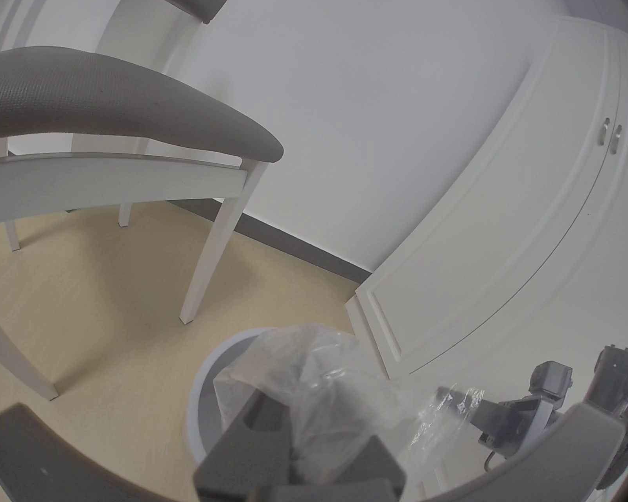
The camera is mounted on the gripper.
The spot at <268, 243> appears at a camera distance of 0.876 meters.
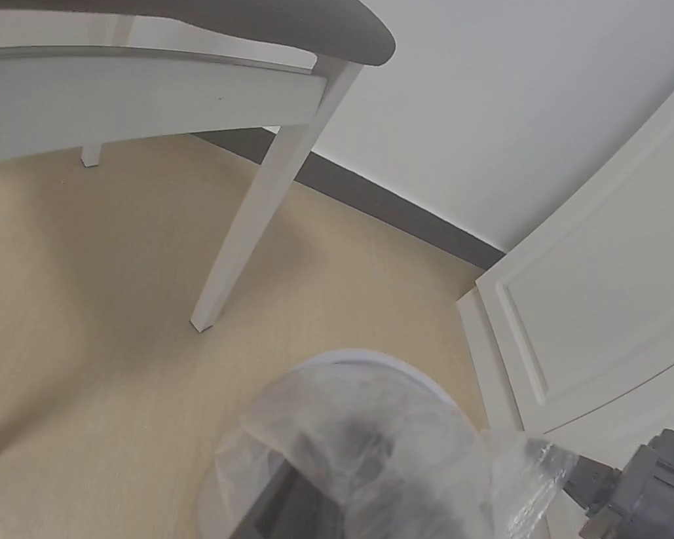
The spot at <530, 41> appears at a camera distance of 0.563 meters.
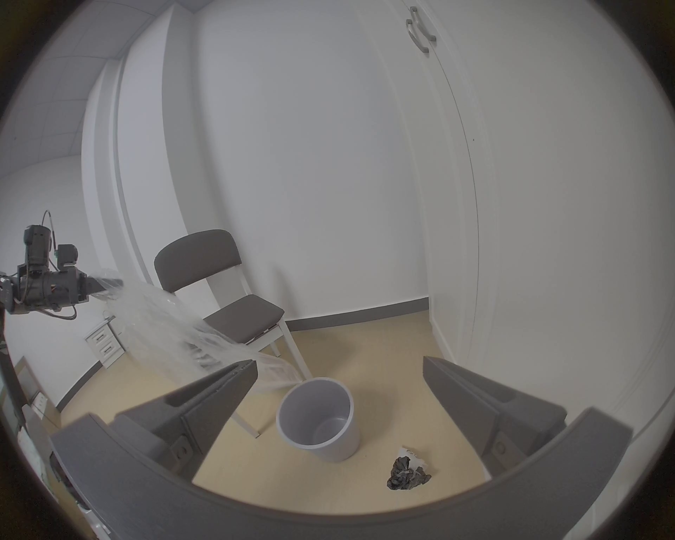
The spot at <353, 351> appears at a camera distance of 0.914 meters.
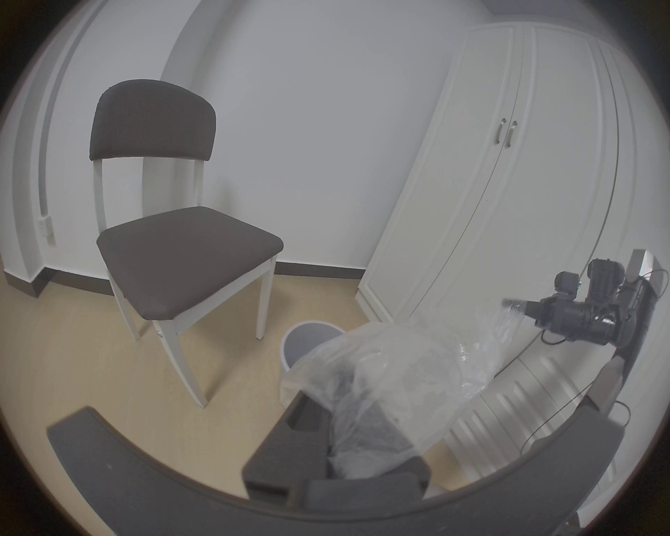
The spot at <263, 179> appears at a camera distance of 0.770 meters.
